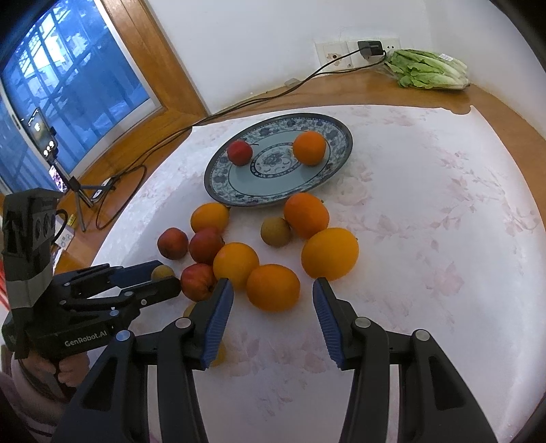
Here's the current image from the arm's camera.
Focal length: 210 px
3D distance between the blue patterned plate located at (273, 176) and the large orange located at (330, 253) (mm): 124
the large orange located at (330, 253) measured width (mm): 39
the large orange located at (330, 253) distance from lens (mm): 124
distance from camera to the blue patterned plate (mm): 219
